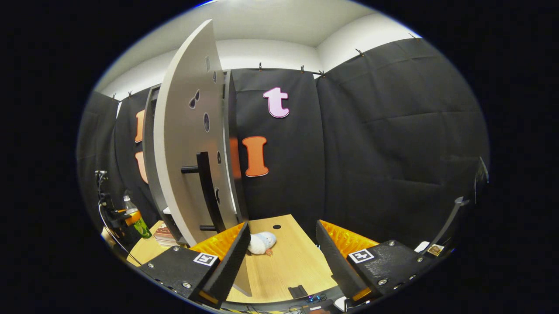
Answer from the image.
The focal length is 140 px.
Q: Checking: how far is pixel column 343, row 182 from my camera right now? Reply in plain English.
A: Somewhere near 38.5 cm.
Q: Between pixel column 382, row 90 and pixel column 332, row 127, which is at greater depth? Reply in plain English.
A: It would be pixel column 332, row 127.
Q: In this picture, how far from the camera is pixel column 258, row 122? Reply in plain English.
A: Roughly 39.6 cm from the viewpoint.
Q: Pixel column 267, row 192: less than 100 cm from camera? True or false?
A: True
